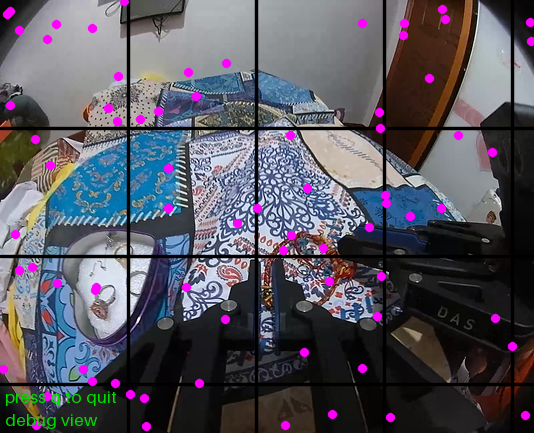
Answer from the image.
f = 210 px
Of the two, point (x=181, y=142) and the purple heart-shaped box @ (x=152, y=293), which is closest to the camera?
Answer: the purple heart-shaped box @ (x=152, y=293)
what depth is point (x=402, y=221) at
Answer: 7 in
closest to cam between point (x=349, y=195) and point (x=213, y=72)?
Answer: point (x=349, y=195)
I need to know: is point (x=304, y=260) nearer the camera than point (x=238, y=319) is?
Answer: no
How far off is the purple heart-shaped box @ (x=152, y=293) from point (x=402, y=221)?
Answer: 9 in
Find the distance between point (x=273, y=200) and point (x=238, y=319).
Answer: 4 in
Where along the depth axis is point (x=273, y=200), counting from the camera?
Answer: 7 in
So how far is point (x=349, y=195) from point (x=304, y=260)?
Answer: 4 in
